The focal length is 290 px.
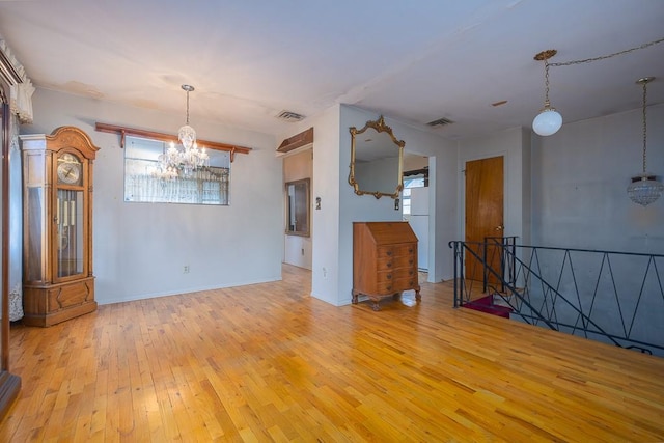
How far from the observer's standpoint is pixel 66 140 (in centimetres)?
324

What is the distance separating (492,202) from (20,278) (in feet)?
21.2

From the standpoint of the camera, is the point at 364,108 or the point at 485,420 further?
the point at 364,108

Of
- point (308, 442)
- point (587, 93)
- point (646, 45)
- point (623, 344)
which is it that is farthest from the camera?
point (623, 344)

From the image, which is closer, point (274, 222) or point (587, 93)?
point (587, 93)

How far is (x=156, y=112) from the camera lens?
162 inches

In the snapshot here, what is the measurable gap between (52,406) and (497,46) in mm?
4145

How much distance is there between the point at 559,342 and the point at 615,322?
2415 millimetres

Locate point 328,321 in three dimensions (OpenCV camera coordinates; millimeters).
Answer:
(-41, 1111, 3275)

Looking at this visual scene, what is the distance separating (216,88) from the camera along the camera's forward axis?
3.36 meters

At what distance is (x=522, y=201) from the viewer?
15.7 feet

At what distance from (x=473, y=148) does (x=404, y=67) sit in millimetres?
3122

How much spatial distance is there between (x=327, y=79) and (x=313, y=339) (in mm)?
2678

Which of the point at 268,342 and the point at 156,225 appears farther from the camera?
the point at 156,225

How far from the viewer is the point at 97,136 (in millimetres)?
3752

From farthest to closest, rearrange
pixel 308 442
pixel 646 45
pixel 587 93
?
pixel 587 93 → pixel 646 45 → pixel 308 442

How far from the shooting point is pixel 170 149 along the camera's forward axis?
3.48m

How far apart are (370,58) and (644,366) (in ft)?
11.2

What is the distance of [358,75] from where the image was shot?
3076 mm

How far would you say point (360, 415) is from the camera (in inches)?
67.9

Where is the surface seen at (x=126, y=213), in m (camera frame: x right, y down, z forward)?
(-2.76, -0.11, 3.93)

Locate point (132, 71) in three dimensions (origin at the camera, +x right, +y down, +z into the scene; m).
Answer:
(-2.01, -1.52, 2.96)

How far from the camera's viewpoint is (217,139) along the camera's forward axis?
463 cm
